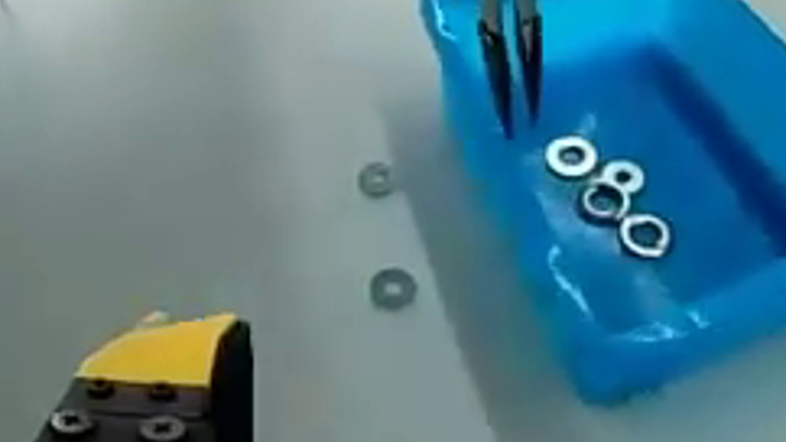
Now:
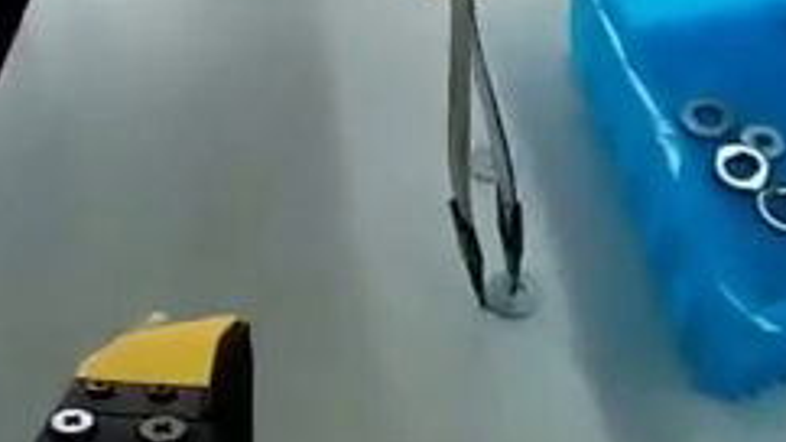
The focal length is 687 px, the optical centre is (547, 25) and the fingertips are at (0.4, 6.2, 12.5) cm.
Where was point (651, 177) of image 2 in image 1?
[522, 213]
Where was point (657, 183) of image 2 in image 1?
[528, 219]
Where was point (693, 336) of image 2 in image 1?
[571, 355]
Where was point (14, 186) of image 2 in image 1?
out of view
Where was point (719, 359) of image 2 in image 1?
[594, 376]
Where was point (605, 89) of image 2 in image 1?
[475, 138]
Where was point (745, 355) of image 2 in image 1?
[615, 372]
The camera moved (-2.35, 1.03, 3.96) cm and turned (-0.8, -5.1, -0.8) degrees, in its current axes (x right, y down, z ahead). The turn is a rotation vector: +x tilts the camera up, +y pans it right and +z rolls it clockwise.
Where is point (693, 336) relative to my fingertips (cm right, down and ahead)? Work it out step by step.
In image 1: (571, 355)
Lens distortion: too large to triangulate
Depth ~ 16.0 cm
Right of the camera ~ 3.7 cm
Down from the camera ~ 8.0 cm
From the fingertips = (right, down, depth) - fingertips = (3.7, 8.0, 16.0) - (0.4, 6.2, 12.5) = (3.3, 1.8, 3.5) cm
Would the fingertips close on that exact spot? no
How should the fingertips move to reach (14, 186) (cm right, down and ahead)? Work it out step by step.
In image 1: out of view, so can't triangulate
Depth ~ 20.0 cm
Right of the camera ~ -20.4 cm
Down from the camera ~ 6.2 cm
From the fingertips = (right, down, depth) - fingertips = (-20.4, 6.2, 20.0) - (0.4, 6.2, 12.5) = (-20.8, 0.0, 7.5) cm
Would the fingertips close on that exact spot? no
